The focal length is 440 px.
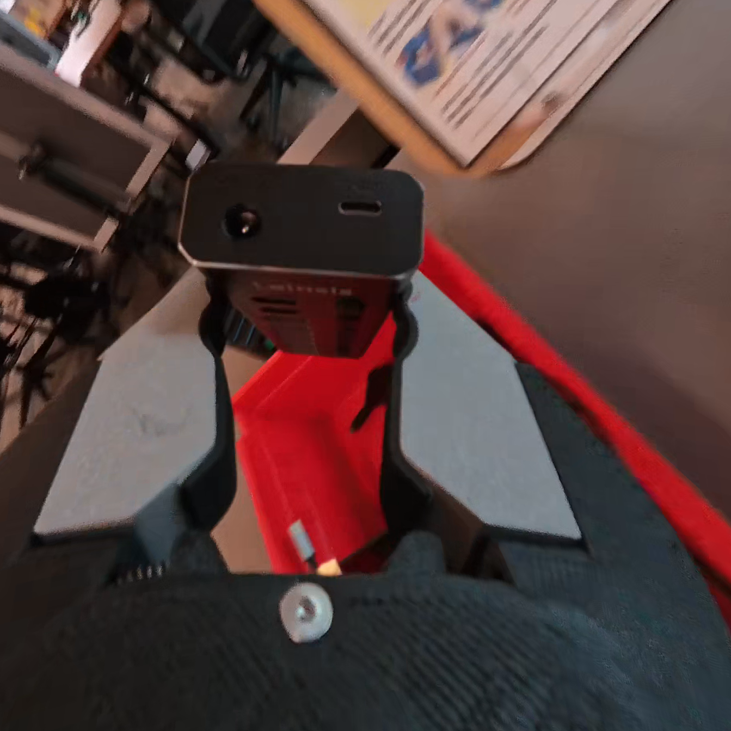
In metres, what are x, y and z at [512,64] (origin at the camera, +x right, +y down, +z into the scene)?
(0.096, -0.199, 0.278)

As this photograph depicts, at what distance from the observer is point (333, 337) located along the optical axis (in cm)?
15.6

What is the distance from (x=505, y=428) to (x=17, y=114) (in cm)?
70.4

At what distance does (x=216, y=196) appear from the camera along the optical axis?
0.290 feet

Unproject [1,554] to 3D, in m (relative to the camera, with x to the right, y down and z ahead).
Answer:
(-0.049, 0.025, 0.057)

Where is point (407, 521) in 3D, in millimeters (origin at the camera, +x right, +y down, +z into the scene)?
(6, 26, 80)

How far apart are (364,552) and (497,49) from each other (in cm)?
33.1

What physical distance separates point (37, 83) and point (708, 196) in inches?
27.56

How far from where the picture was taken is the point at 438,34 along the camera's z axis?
0.867ft

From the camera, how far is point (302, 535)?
0.299 meters

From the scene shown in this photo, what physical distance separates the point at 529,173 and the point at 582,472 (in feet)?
1.218

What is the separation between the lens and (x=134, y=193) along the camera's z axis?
2.088 feet

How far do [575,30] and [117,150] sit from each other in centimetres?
59.3

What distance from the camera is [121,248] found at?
2.467 metres

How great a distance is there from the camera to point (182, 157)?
90.37 inches

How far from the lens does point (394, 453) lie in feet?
0.250

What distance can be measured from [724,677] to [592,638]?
14 mm

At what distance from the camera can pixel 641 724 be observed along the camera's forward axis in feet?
0.167
